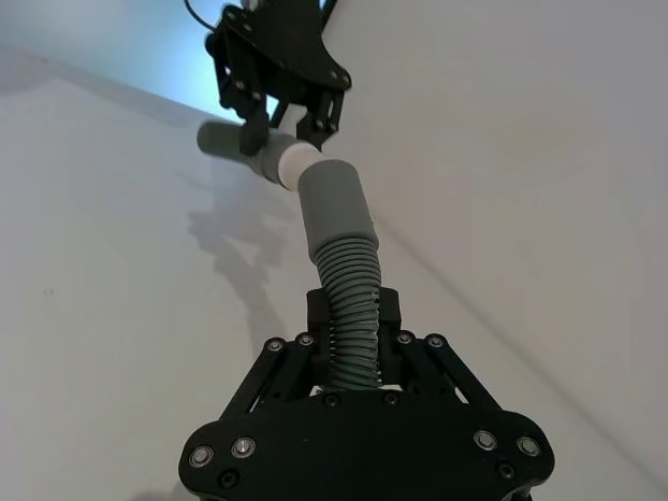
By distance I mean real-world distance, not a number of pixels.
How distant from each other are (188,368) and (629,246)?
1.514ft

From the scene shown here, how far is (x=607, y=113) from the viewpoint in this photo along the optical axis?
481 mm

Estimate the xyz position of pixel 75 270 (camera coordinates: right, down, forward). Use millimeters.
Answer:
(-189, 15, 307)

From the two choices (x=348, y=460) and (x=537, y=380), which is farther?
(x=537, y=380)

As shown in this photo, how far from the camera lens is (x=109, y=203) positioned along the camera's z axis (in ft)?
1.287

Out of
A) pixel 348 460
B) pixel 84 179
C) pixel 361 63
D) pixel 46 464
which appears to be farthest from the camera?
pixel 361 63

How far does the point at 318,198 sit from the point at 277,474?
0.108 metres

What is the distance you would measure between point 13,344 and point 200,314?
0.115 metres

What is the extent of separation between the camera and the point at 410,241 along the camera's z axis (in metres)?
0.690

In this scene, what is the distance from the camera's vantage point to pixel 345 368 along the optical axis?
6.01 inches

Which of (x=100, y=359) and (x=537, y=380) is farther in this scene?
(x=537, y=380)

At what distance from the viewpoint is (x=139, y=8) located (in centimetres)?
72.1

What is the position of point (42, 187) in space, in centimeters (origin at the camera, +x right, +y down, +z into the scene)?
(-26.0, -5.6, 37.4)

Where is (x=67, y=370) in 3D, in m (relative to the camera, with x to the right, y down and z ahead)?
(-0.148, 0.066, 0.233)

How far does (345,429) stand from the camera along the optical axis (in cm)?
10.8

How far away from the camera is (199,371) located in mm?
272

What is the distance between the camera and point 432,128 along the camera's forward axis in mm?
656

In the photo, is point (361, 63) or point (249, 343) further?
point (361, 63)

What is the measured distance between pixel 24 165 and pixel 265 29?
0.943 ft

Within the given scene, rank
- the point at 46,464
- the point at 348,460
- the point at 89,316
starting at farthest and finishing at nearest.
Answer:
the point at 89,316
the point at 46,464
the point at 348,460

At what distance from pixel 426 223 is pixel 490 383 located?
0.923ft

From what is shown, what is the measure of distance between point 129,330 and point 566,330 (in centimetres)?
47.2

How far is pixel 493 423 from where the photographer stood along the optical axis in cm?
11.0
